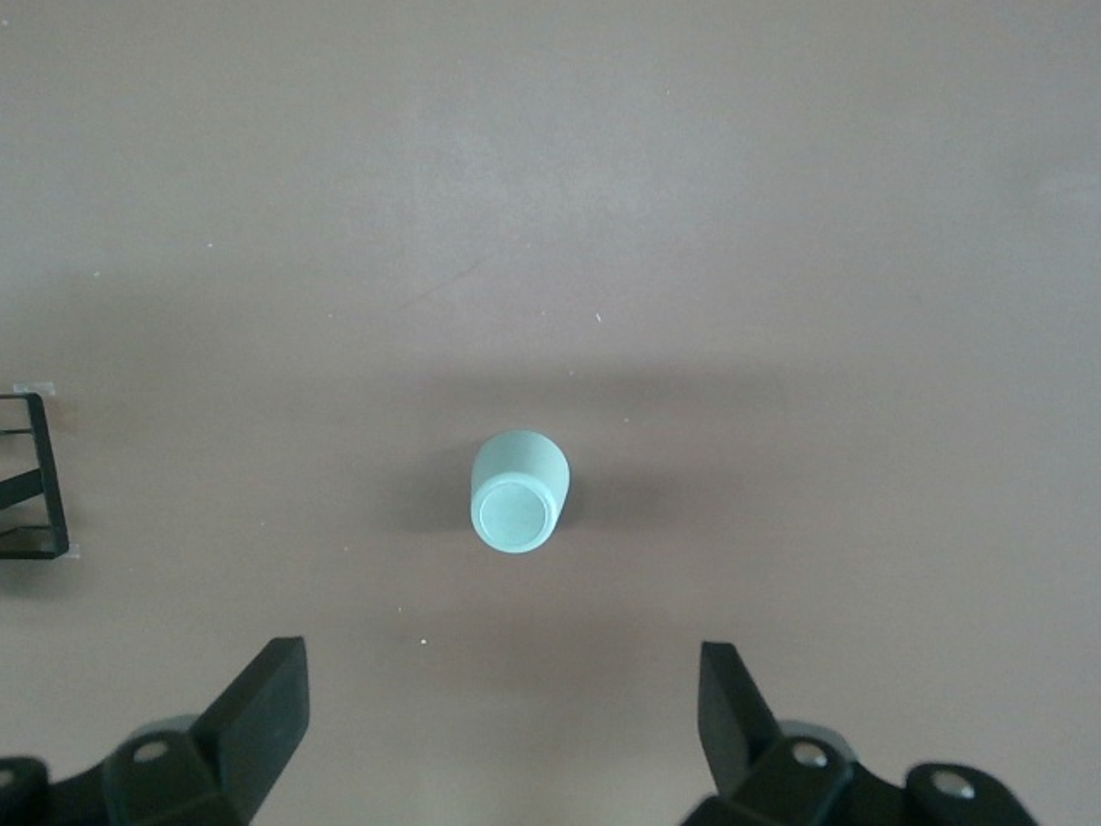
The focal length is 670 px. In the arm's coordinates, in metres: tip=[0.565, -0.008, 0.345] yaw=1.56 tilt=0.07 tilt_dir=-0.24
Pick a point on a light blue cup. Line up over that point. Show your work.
Light blue cup: at (522, 472)
Spot straight below the gripper: (542, 413)
Gap right in the picture ≈ -0.013 m
Gap up in the picture ≈ -0.025 m
Picture right, in the arm's axes = (cos(yaw), sin(yaw)) = (cos(1.56), sin(1.56)) = (0.011, 1.000)
Picture up, in the arm's axes = (-sin(yaw), cos(yaw)) = (-1.000, 0.011)
Move = gap right × picture right + gap up × picture up = -0.013 × (0.011, 1.000) + (-0.025) × (-1.000, 0.011) = (0.025, -0.013) m
New position = tip + move = (0.565, -0.008) + (0.025, -0.013) = (0.590, -0.021) m
Length of the move = √(0.025² + (-0.013)²) = 0.028 m
Lined up to begin with (within 0.02 m)? 0.028 ≥ 0.02, so no
